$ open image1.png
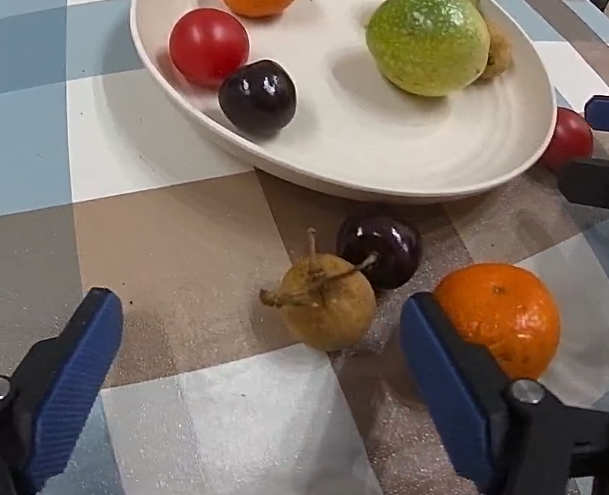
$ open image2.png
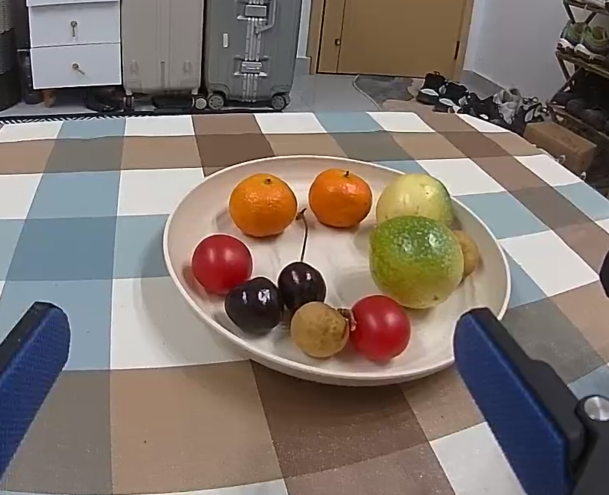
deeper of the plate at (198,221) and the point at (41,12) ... point at (41,12)
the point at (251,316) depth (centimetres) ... 24
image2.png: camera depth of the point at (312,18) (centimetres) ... 220
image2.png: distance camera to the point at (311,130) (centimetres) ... 50
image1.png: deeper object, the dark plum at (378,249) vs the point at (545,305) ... dark plum at (378,249)
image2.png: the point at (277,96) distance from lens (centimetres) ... 180
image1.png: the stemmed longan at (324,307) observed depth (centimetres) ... 14
